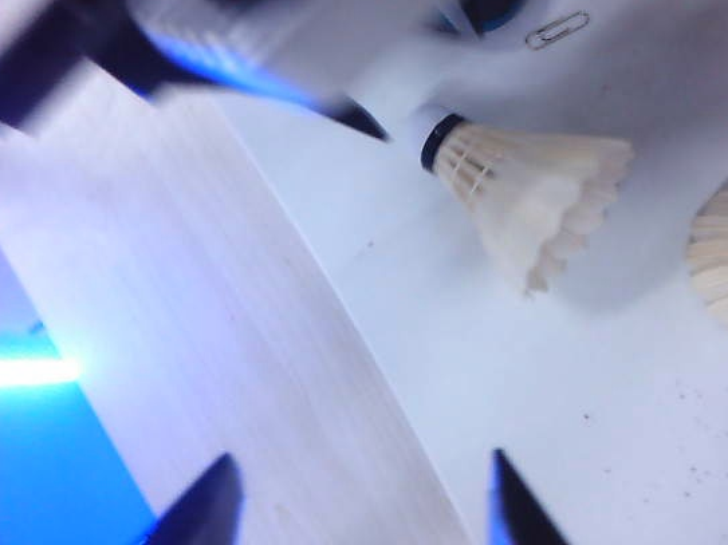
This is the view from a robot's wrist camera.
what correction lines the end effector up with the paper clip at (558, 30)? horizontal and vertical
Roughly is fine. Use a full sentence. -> Move 62 mm right and 14 mm up to align with the paper clip at (558, 30).
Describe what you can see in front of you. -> A feathered shuttlecock lies on a pale surface near a paper clip, with part of another feathery object at the right edge, a blurry dark and white object at the top left and a bright blue glow at the lower left.
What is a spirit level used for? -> It is used to check whether a surface is perfectly horizontal or vertical.
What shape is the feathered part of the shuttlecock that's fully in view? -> A flared cone with a scalloped rim
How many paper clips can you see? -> I can see one paper clip.
